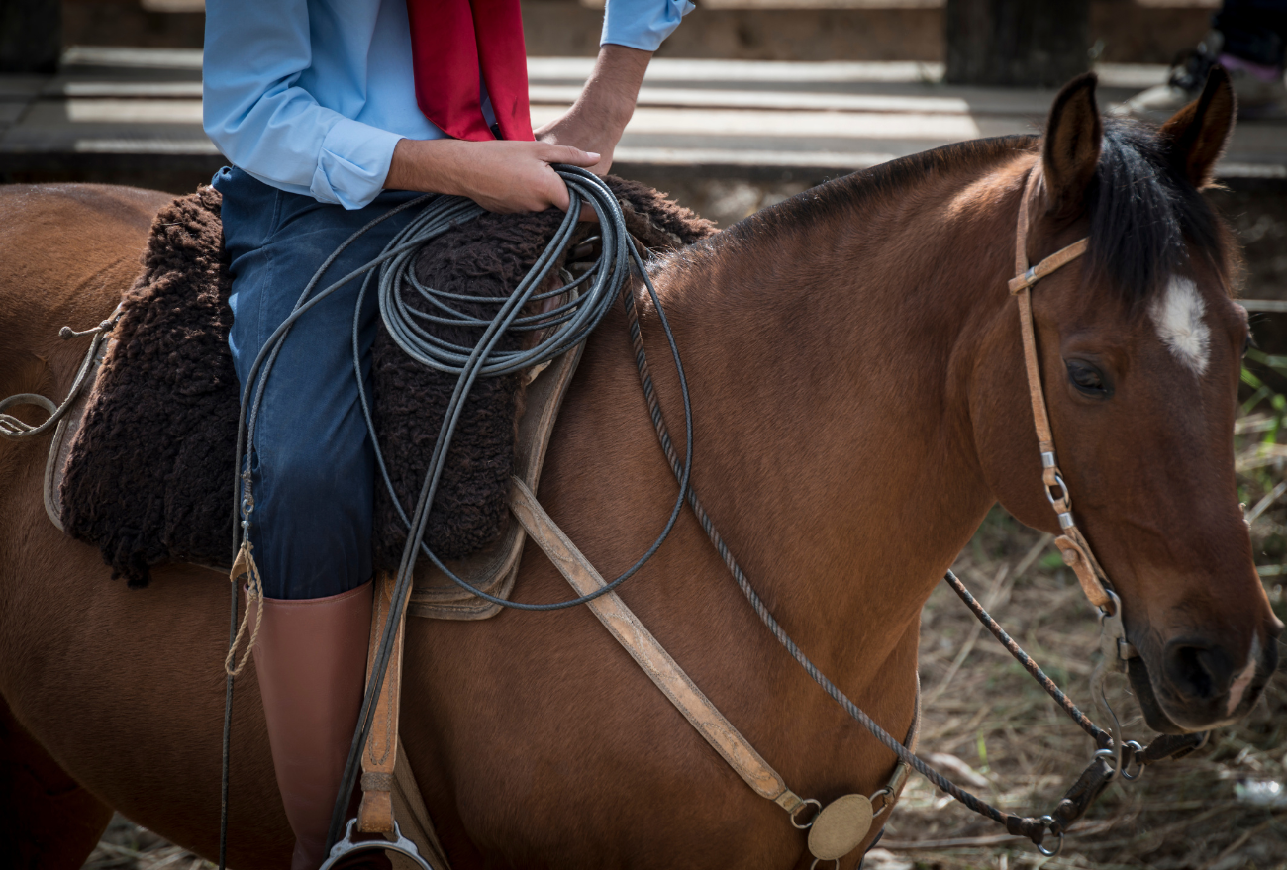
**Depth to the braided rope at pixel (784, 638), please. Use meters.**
About 1.46 meters.

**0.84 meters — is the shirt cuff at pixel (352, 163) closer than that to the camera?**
No.

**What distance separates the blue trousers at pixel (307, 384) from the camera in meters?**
The depth is 1.47 meters.

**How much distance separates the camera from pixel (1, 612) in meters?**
Its depth is about 1.70 meters.

